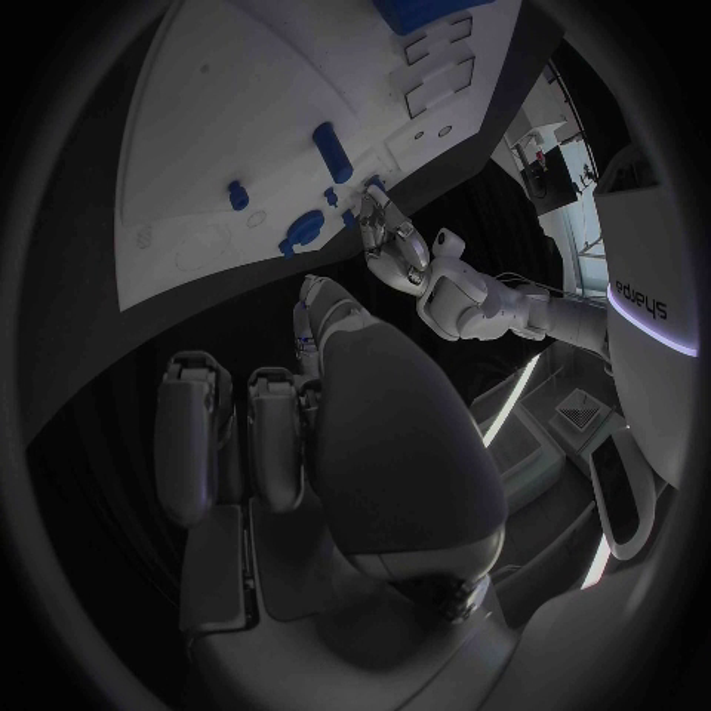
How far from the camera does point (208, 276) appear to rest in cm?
21.8

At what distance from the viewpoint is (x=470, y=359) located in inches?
45.76

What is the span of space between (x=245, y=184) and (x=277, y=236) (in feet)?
0.487

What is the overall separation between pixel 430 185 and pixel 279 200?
1.482 feet

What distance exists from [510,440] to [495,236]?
1.910 meters

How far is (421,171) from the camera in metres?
0.317

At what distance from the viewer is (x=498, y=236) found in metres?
1.042

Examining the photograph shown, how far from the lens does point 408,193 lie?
16.43 inches

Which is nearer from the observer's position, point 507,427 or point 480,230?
point 480,230

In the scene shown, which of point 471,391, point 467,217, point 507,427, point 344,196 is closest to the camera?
point 344,196

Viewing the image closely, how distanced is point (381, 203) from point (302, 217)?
111 mm

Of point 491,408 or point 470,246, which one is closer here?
point 470,246

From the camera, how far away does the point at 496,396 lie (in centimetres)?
216.4

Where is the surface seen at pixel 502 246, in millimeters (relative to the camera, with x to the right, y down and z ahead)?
(1040, -594, 1053)

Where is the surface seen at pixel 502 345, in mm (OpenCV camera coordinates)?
(1047, -49, 1139)

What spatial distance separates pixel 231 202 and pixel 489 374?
1.508 m

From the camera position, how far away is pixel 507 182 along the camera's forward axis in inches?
39.48

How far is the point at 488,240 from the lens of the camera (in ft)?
3.398

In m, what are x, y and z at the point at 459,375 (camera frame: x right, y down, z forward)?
(0.709, 0.108, 1.180)

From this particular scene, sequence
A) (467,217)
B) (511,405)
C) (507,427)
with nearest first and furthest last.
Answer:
(467,217)
(511,405)
(507,427)

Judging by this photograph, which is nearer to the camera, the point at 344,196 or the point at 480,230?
the point at 344,196

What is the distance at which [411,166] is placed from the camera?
10.59 inches

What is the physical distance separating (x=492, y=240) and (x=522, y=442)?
1937 mm
